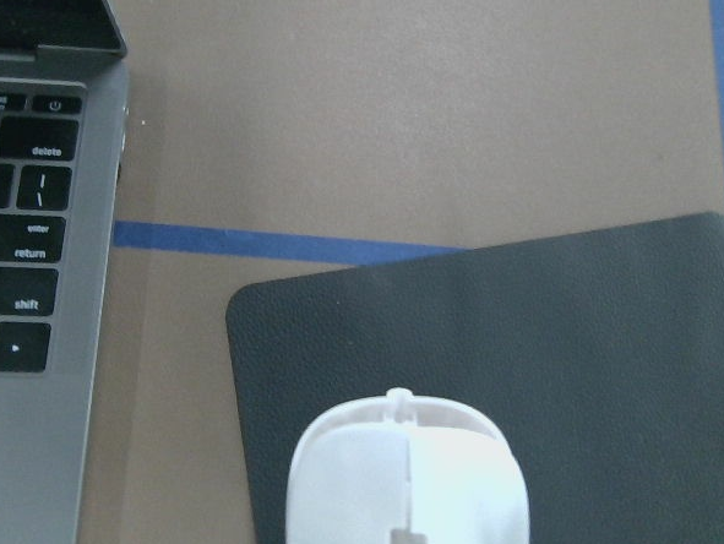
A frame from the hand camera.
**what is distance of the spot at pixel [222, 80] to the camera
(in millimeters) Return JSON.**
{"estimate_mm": 223}

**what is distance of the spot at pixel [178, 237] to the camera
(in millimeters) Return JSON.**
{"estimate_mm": 208}

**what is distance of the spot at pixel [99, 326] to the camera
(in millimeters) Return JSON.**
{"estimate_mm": 193}

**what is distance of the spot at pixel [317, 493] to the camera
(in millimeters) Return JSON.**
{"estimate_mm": 136}

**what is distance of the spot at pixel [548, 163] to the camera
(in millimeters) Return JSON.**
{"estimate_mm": 231}

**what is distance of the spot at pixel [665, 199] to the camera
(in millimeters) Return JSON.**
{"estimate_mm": 234}

